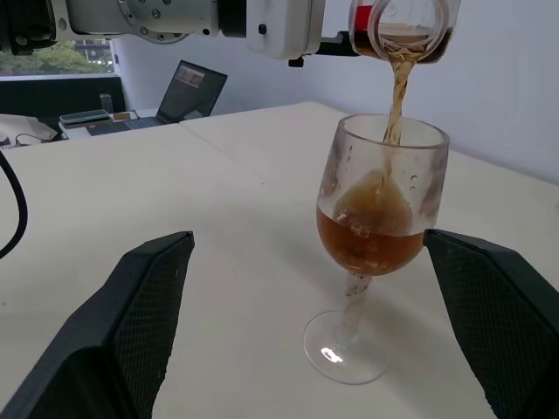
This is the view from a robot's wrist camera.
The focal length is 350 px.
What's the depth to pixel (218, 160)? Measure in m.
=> roughly 0.597 m
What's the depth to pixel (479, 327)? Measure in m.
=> roughly 0.076 m
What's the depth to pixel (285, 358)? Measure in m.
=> roughly 0.267 m
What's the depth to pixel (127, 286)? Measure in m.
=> roughly 0.067 m
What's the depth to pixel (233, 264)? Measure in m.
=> roughly 0.360 m
